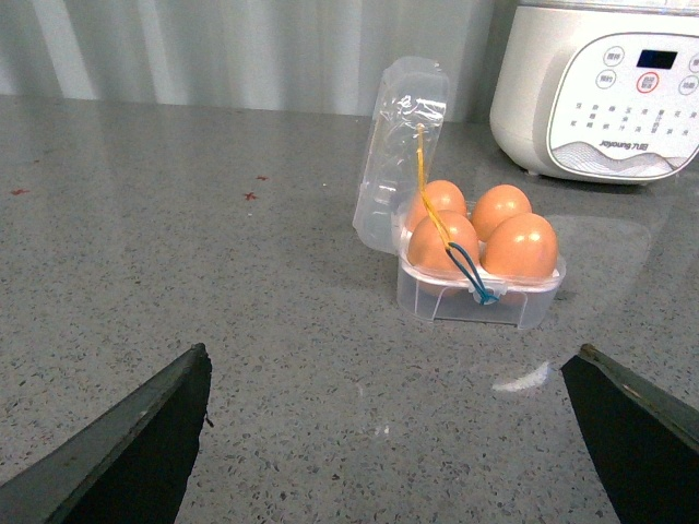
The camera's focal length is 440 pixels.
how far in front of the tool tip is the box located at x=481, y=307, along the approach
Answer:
about 136 mm
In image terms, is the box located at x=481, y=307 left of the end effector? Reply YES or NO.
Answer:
NO
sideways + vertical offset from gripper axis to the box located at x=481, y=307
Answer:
70 mm to the right / 81 mm down
